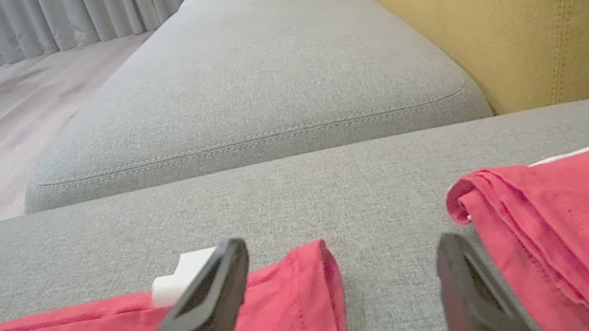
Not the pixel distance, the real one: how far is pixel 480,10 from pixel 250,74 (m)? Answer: 0.29 meters
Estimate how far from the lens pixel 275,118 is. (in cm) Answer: 53 centimeters
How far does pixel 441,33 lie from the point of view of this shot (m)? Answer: 0.72 meters
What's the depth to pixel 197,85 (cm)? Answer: 62 centimeters
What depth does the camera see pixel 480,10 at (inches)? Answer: 22 inches
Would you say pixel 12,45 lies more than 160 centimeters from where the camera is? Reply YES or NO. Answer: YES
